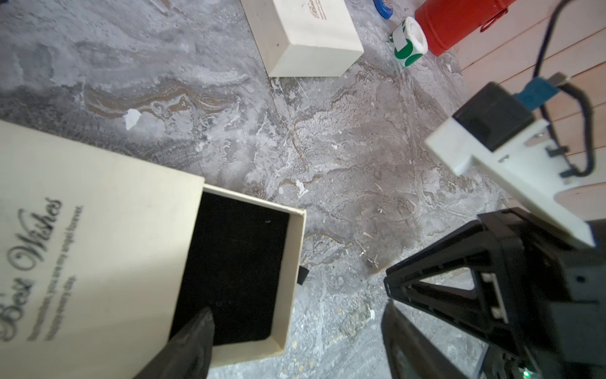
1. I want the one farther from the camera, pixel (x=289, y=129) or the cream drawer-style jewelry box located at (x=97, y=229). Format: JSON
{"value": "pixel (x=289, y=129)"}
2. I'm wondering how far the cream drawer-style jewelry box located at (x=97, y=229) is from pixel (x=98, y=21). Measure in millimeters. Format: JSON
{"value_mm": 124}
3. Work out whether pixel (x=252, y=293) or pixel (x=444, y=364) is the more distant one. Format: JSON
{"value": "pixel (x=252, y=293)"}
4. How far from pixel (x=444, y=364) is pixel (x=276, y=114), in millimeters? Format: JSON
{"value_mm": 168}
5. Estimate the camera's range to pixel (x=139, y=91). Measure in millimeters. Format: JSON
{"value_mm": 127}
